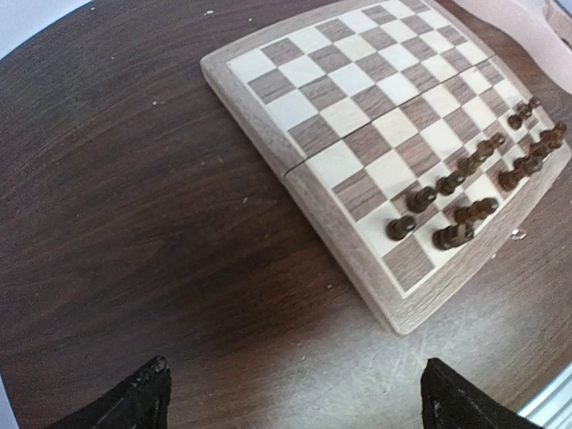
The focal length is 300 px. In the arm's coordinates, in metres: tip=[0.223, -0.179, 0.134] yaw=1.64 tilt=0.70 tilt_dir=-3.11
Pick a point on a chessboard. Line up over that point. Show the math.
Chessboard: pixel (364, 98)
Going straight down, the gripper lands at: (292, 340)
Gap right in the image ≈ 0.057 m
Gap up in the image ≈ 0.187 m
Image right, in the arm's axes = (cos(yaw), sin(yaw)) = (cos(1.64), sin(1.64)) = (-0.069, 0.998)
Image up, in the arm's axes = (-sin(yaw), cos(yaw)) = (-0.998, -0.069)
Move = gap right × image right + gap up × image up = 0.057 × (-0.069, 0.998) + 0.187 × (-0.998, -0.069) = (-0.191, 0.044) m
Goal = tip + move = (0.223, -0.179) + (-0.191, 0.044) = (0.032, -0.135) m
Distance to move = √((-0.191)² + 0.044²) = 0.196 m
Lined up already (within 0.02 m)? 0.196 ≥ 0.02, so no
